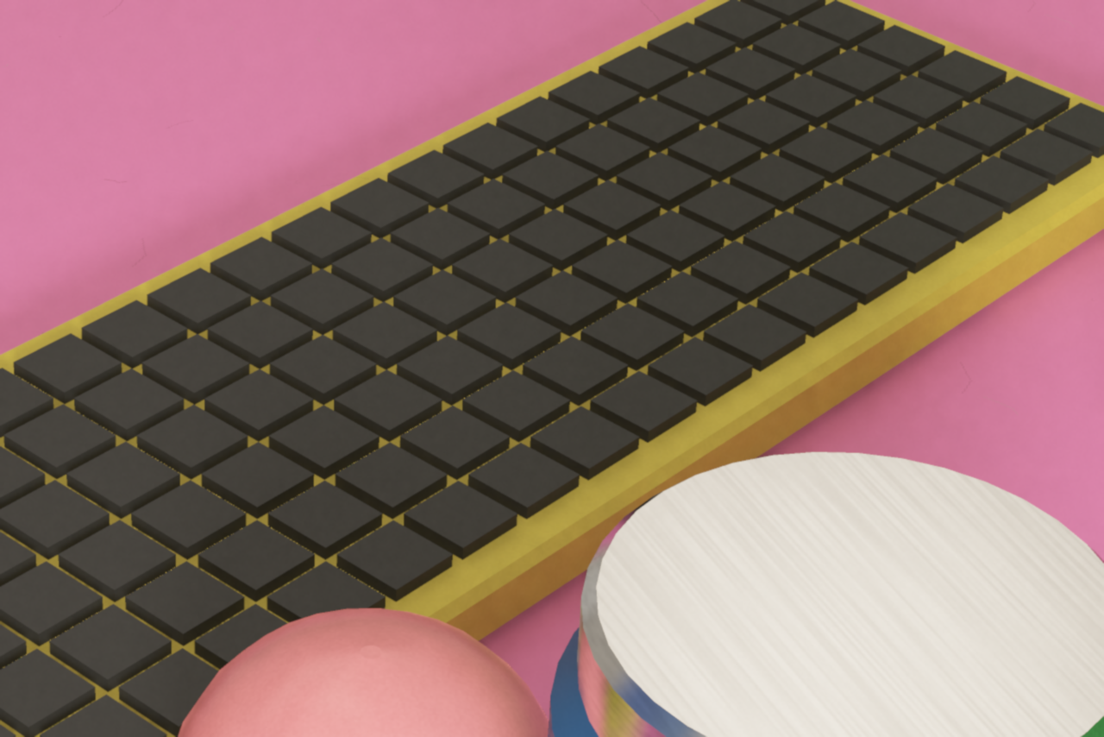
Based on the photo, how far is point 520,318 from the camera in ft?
2.29

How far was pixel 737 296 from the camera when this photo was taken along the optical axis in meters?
0.71

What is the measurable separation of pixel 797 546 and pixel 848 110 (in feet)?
1.11

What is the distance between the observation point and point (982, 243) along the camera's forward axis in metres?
0.74

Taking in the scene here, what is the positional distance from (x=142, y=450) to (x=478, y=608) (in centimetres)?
8.2

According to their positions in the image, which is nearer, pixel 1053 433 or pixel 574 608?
pixel 574 608

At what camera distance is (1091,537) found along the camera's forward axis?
0.67m

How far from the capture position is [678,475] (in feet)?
2.17

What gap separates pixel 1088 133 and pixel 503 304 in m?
0.17

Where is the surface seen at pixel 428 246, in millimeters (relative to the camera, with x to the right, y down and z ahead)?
(-28, -27, 720)

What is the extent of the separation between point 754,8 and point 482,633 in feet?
0.84

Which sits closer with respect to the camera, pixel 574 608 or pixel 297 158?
pixel 574 608

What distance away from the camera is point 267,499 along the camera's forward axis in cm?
63.7

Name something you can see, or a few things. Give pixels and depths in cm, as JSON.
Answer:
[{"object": "keyboard", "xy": [509, 344], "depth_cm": 68.8}]

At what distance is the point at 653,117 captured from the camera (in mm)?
775

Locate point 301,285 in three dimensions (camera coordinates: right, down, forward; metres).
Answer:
(-0.055, -0.018, 0.704)

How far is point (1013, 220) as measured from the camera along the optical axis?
0.75 meters

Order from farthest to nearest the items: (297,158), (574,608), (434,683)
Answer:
(297,158) → (574,608) → (434,683)
